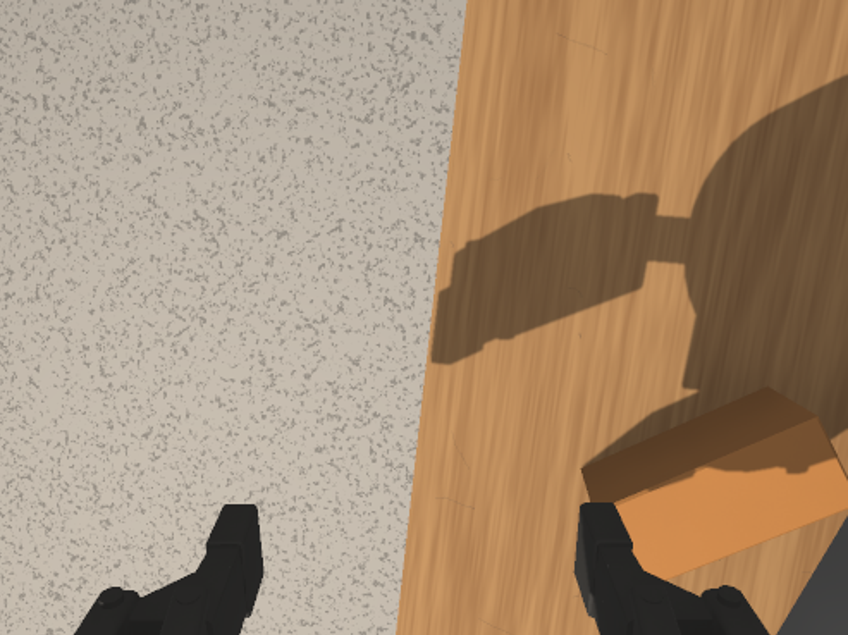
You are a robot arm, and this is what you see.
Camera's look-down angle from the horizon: 80 degrees
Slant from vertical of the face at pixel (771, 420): 0 degrees
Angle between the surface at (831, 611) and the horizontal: 90 degrees
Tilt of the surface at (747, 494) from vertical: 90 degrees
